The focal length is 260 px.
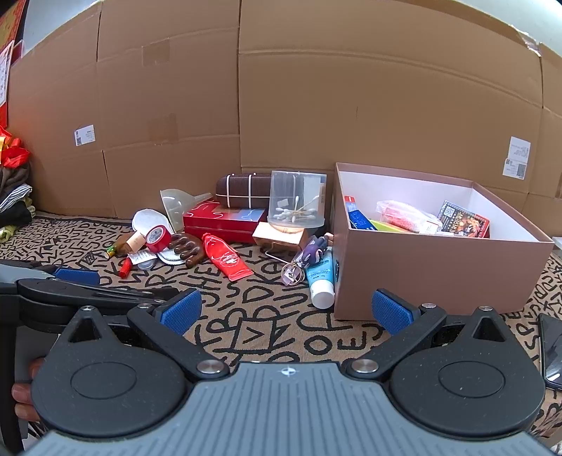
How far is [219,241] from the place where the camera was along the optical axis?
0.416m

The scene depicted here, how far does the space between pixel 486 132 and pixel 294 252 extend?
462mm

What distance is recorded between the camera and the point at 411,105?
405 mm

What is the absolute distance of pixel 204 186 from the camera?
0.520 metres

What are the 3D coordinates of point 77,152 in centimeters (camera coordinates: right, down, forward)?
(-54.4, -19.2, 49.2)

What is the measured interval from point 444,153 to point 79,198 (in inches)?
35.13

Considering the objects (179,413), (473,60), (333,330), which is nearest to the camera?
(179,413)

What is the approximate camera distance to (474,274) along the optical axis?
24.2cm

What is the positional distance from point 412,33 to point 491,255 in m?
0.402

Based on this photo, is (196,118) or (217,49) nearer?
(217,49)

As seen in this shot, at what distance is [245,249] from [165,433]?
408mm

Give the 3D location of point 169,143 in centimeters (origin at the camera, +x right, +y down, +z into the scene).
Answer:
(-24.5, -17.1, 48.2)

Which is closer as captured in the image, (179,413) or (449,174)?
(179,413)

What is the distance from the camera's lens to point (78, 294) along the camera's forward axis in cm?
9.9

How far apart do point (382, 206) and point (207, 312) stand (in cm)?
29.5

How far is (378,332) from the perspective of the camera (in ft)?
0.891

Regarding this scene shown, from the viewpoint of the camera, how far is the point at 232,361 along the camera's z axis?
0.772ft

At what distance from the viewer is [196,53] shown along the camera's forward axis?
1.305 ft

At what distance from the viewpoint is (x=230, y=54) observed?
400mm

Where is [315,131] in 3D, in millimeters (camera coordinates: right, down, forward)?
(49, -174, 451)

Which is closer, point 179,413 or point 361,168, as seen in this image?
point 179,413

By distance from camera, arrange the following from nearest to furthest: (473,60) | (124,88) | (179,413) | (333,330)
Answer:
1. (179,413)
2. (333,330)
3. (473,60)
4. (124,88)

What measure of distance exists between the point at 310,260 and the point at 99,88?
1.945 ft
